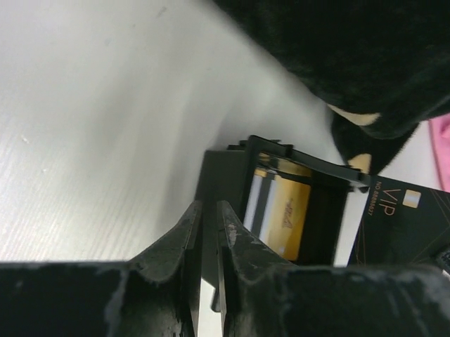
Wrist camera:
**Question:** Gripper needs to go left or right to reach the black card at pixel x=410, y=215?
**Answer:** right

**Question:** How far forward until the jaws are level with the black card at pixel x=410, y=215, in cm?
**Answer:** roughly 2.5 cm

